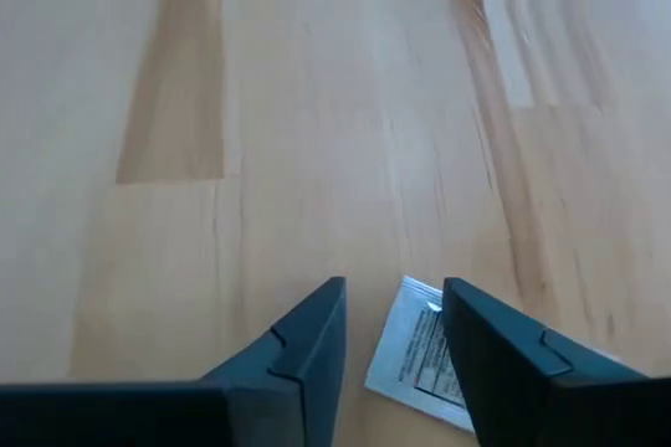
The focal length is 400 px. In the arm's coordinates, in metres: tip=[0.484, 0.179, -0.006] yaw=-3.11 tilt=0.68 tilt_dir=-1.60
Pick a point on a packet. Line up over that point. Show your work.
Packet: pixel (419, 354)
Where the gripper would land: (396, 292)
Error right in the image ≈ 0.004 m
Error up in the image ≈ -0.016 m
Image right, in the arm's axes = (cos(yaw), sin(yaw)) = (cos(-3.11), sin(-3.11)) = (-1.000, -0.032)
Image up, in the arm's axes = (-sin(yaw), cos(yaw)) = (0.032, -1.000)
Move = error right × image right + error up × image up = 0.004 × (-1.000, -0.032) + (-0.016) × (0.032, -1.000) = (-0.005, 0.016) m
Goal = tip + move = (0.484, 0.179) + (-0.005, 0.016) = (0.479, 0.195) m
Distance to move = √((-0.005)² + 0.016²) = 0.017 m
Lined up before the move (within 0.02 m)? 0.017 < 0.02, so yes
